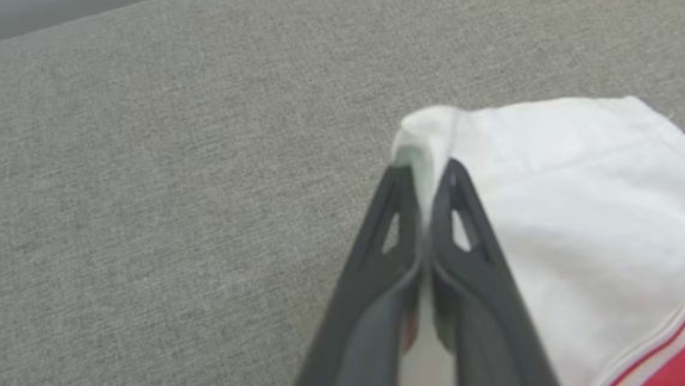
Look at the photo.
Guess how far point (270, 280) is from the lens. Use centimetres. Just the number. 21.8
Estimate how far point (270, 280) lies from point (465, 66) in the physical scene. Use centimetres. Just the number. 12.5
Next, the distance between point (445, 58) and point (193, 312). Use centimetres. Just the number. 14.8
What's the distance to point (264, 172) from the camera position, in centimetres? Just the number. 23.5
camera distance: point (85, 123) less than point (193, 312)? nope
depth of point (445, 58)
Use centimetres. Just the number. 25.6
